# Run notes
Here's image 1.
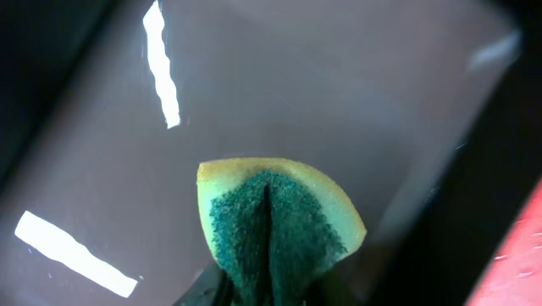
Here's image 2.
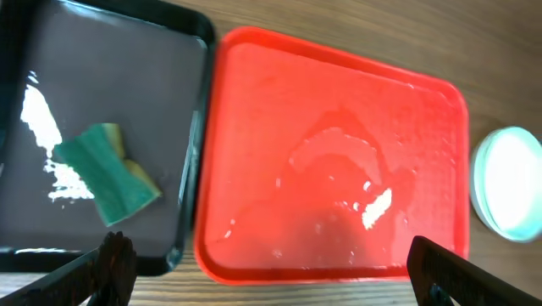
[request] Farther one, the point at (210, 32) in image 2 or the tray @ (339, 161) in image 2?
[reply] the tray @ (339, 161) in image 2
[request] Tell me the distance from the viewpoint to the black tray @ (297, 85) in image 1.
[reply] 5.1 in
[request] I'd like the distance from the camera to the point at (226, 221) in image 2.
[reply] 12.4 in
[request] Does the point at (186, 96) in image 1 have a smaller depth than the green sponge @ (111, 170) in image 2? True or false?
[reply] true
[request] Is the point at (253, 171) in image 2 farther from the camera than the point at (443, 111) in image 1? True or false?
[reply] true
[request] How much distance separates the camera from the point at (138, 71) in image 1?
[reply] 4.9 in
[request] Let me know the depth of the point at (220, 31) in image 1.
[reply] 5.0 in
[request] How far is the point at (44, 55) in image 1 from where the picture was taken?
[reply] 4.2 in
